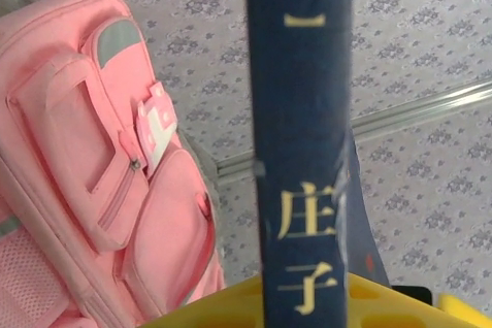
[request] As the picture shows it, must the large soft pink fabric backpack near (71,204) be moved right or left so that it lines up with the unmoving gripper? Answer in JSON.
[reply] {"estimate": "right"}
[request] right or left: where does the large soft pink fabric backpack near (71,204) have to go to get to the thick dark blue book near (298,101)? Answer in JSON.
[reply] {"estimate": "right"}
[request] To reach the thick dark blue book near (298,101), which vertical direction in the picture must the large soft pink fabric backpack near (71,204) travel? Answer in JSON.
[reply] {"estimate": "up"}
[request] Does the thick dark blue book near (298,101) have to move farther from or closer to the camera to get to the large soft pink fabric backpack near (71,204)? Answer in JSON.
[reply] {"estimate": "farther"}
